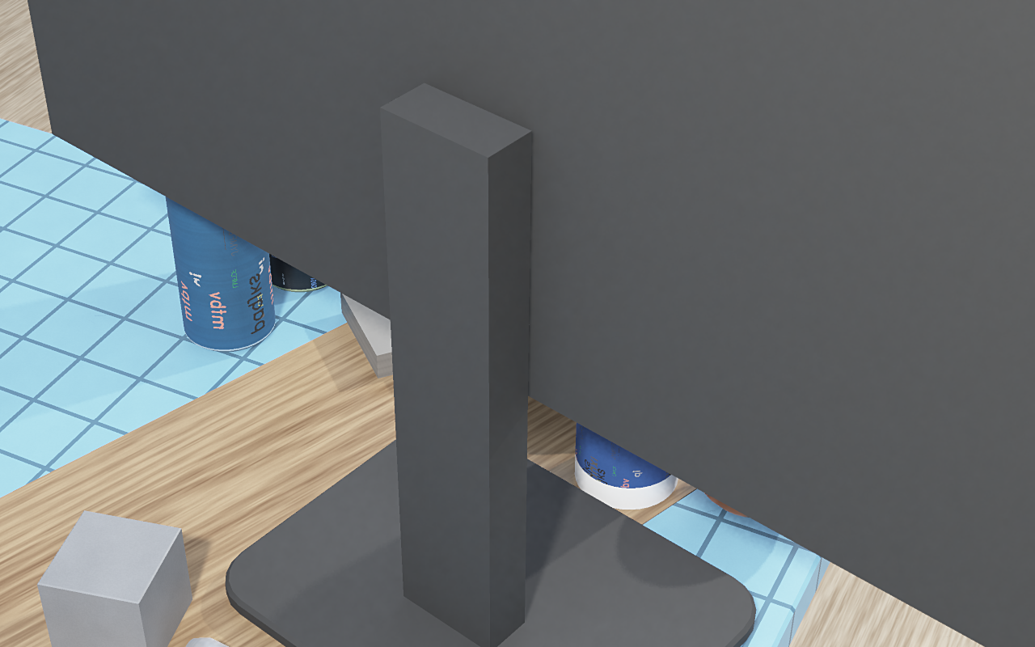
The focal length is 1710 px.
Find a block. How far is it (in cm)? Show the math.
Position in the image: (116, 584)
Edge pixels: (40, 578), (188, 578)
Apparent size = 188 - 40 = 148 px
True size ~ 7.1 cm
Depth = focal length * true size / apparent size = 1710 * 7.1 / 148 = 82.0 cm
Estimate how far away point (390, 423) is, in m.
0.936
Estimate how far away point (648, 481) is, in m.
0.873
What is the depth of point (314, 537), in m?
0.852
